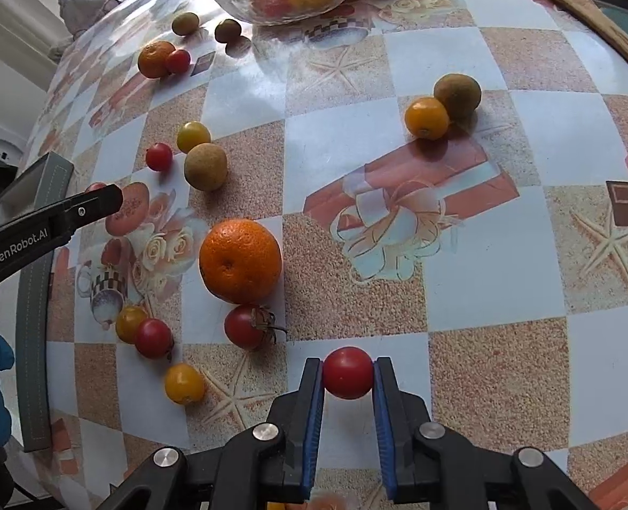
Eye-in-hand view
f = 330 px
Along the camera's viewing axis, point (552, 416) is 10.3 cm out.
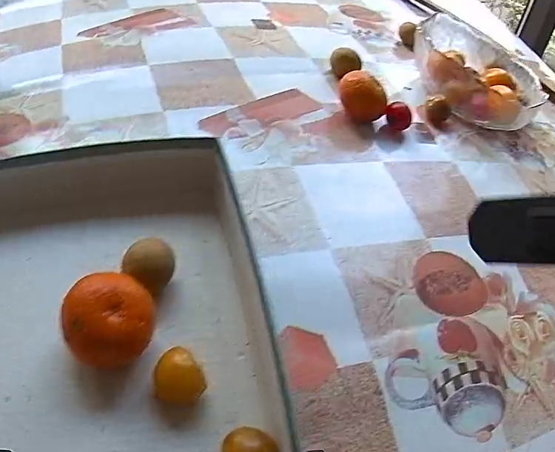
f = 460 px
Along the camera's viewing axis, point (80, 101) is 29.4 cm out.
